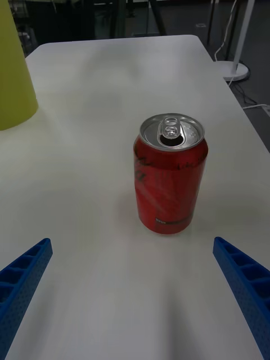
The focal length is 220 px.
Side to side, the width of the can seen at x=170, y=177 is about 6cm.
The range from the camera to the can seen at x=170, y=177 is 19cm.
